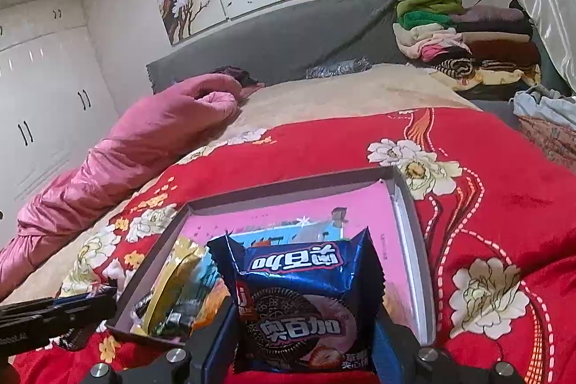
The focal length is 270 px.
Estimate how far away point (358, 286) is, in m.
0.093
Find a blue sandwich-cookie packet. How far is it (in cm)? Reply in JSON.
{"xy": [307, 302], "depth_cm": 9.4}
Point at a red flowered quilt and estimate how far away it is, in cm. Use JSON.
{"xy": [534, 286], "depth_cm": 16.3}
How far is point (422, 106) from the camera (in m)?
0.604
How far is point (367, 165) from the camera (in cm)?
39.4
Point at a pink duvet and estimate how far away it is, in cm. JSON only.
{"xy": [159, 129], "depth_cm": 70.8}
